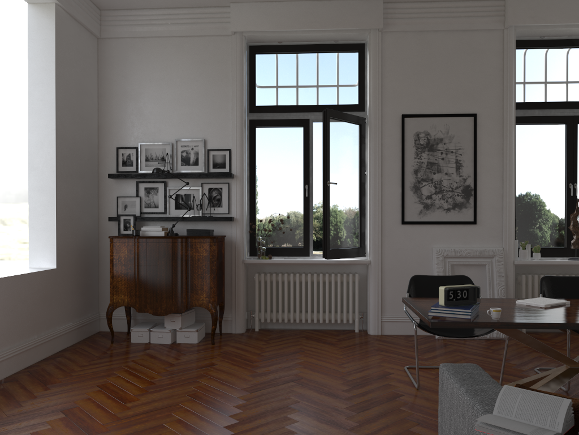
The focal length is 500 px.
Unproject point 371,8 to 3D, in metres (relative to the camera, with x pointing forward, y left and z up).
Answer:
(5.92, -0.97, 2.60)

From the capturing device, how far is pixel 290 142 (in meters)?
6.41

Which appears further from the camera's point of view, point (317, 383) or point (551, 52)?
point (551, 52)

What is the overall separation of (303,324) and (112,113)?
3596mm

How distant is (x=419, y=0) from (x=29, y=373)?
578 cm

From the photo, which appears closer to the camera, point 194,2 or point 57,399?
point 57,399

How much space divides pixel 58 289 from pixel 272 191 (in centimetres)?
274

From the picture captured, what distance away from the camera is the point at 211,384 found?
4.20 meters

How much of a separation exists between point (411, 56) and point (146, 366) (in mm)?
4584

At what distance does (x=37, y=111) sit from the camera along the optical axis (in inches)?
207

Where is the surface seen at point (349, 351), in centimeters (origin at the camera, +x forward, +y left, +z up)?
(529, -64, -129)

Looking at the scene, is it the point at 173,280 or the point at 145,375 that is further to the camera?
the point at 173,280

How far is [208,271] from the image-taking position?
555cm

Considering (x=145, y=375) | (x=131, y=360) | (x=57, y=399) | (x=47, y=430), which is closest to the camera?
(x=47, y=430)

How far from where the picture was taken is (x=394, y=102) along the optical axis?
19.9ft

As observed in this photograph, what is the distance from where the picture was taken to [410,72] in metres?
6.04

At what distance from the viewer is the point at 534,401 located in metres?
1.73

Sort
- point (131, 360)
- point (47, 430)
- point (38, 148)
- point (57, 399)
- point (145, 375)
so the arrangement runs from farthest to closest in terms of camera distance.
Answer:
1. point (38, 148)
2. point (131, 360)
3. point (145, 375)
4. point (57, 399)
5. point (47, 430)

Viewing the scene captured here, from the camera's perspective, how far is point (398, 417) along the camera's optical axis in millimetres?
3475

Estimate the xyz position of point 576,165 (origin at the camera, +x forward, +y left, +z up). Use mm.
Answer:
(6187, -3542, 781)

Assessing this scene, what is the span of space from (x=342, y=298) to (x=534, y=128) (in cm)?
318

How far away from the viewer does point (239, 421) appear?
3407 mm

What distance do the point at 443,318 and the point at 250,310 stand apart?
3756mm
